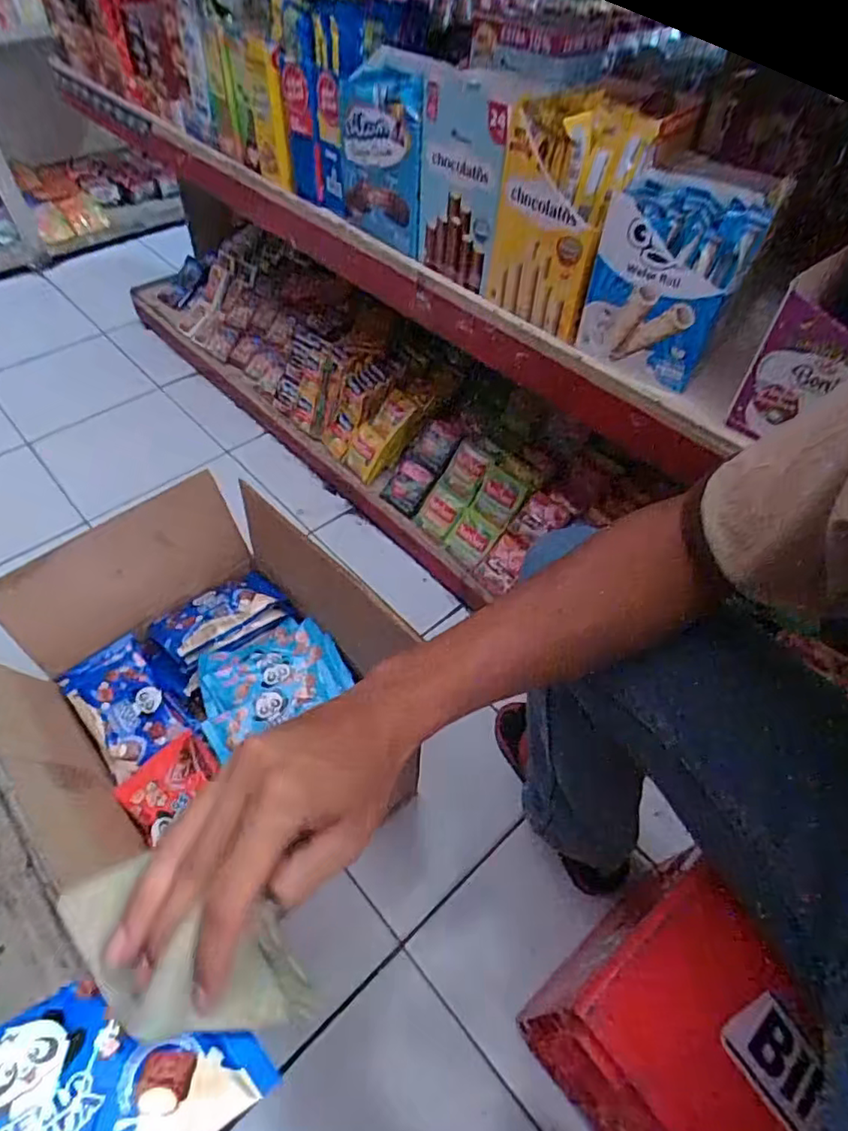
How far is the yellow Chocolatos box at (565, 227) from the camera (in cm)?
56.7
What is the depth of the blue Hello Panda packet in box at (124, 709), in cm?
67.8
